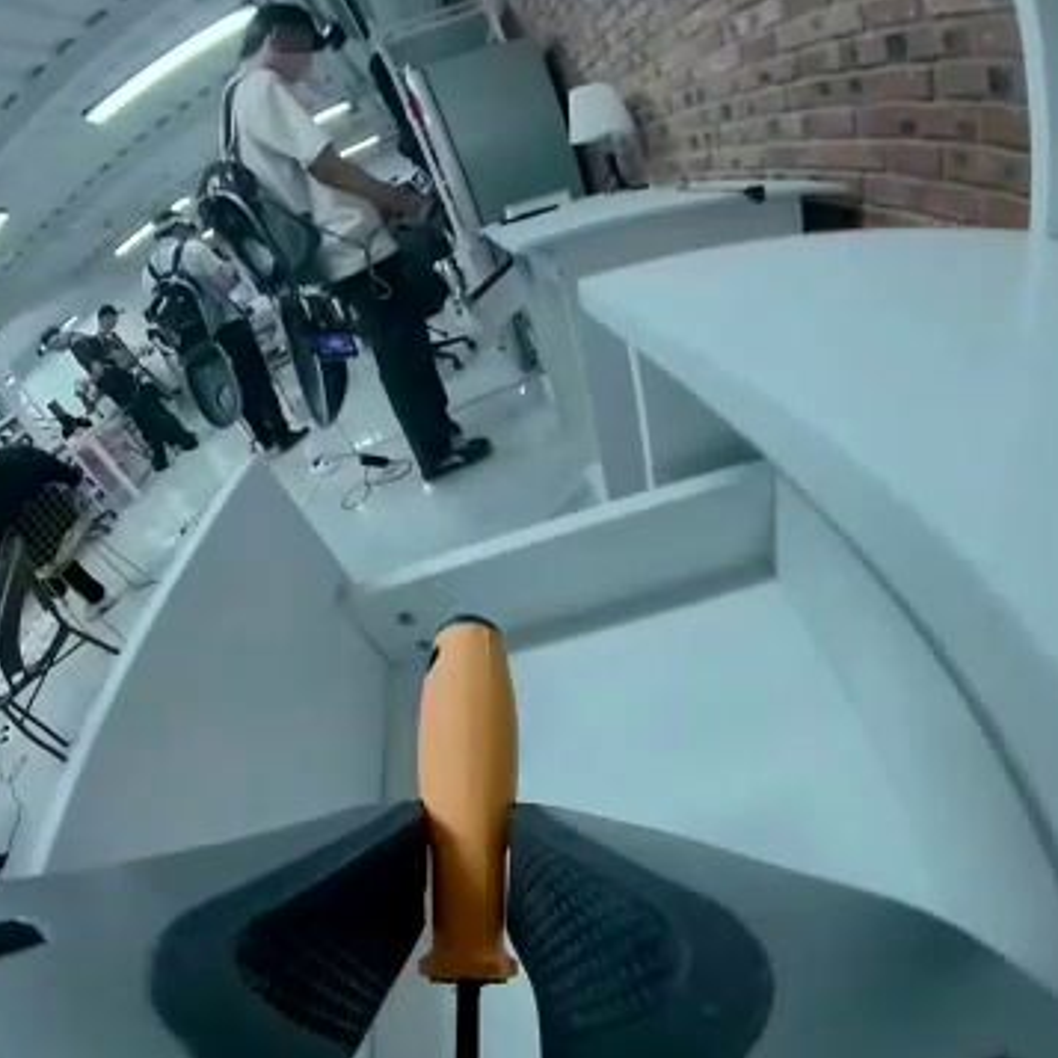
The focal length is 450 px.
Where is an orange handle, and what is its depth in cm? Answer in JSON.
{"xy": [466, 727], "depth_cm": 11.8}
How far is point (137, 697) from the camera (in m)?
0.137
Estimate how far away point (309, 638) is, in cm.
25.4
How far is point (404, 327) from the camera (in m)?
1.264
